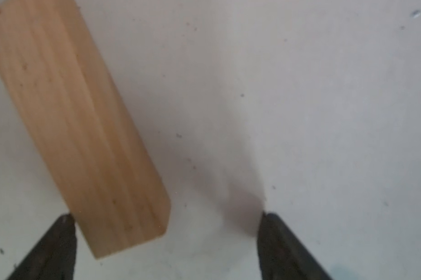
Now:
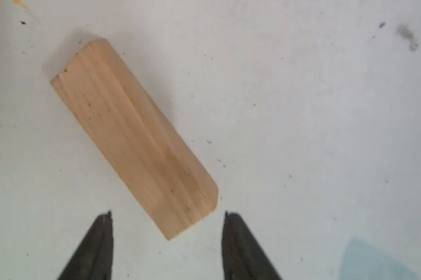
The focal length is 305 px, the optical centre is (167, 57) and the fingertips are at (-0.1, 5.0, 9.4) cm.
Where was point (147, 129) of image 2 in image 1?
[99, 117]
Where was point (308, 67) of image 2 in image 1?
[316, 55]
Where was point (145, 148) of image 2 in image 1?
[90, 141]
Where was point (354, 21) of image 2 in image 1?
[382, 3]
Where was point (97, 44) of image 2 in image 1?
out of view
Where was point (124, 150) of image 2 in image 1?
[62, 137]
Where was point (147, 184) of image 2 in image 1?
[83, 187]
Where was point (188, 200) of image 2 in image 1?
[132, 216]
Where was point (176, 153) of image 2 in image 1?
[129, 153]
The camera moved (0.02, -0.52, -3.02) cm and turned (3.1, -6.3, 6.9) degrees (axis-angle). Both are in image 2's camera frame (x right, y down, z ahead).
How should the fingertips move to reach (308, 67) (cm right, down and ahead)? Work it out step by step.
In image 1: (316, 55)
Lens distortion: small
Corrected for the turn = (316, 55) rotated by (-3.1, 6.3, -6.9) degrees = (360, 51)
Shift in x = 360 − 308 = 52 px
Pixels from centre = 360 − 167 = 193 px
Depth = (focal length × move right − pixels from centre × move ahead) ÷ shift = (305 × 0.02 − 193 × (-3.02)) ÷ 52 = (6.1 − (-582.86)) ÷ 52 = 588.96 ÷ 52 = 11.3 cm
Right of the camera = (x − centre x) × depth ÷ focal length = (308 − 167) × 11.3 ÷ 305 = 5.2 cm
Down from the camera = (y − centre y) × depth ÷ focal length = (67 − 57) × 11.3 ÷ 305 = 0.4 cm
Offset = (right, down, depth) − fingertips = (5.2, 0.4, 11.3) − (-0.1, 5.0, 9.4) = (5.3, -4.6, 1.9) cm
Between the fingers? no
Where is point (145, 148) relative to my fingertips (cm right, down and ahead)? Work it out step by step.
In image 1: (90, 141)
Lens distortion: small, but non-square pixels can throw off triangulation
Depth ≈ 11.7 cm
Right of the camera ≈ -0.9 cm
Down from the camera ≈ 3.3 cm
Offset = (right, down, depth) − fingertips = (-0.9, 3.3, 11.7) − (-0.1, 5.0, 9.4) = (-0.8, -1.7, 2.3) cm
Between the fingers? no
